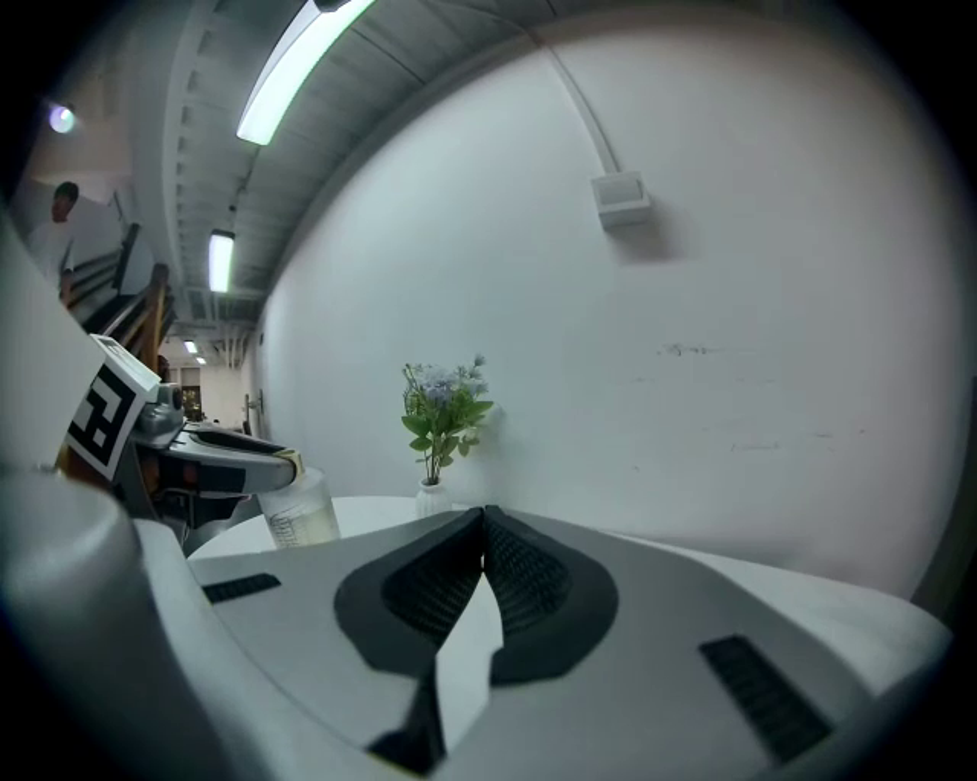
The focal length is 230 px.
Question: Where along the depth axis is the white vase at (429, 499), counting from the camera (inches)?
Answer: Approximately 12.4 inches

